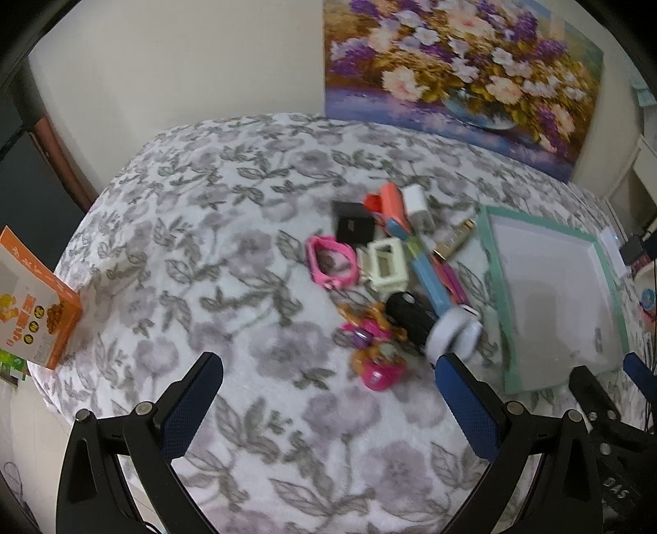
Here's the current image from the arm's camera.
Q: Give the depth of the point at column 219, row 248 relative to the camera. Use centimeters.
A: I'd estimate 29.1 centimeters.
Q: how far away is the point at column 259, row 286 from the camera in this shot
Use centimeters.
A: Maybe 26.5 centimeters.
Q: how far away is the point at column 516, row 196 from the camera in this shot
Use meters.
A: 0.329 meters from the camera.
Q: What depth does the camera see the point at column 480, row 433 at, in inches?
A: Around 2.5 inches.
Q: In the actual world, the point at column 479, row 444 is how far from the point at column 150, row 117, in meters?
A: Looks like 0.914 meters.
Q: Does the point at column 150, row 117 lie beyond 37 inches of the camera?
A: No.
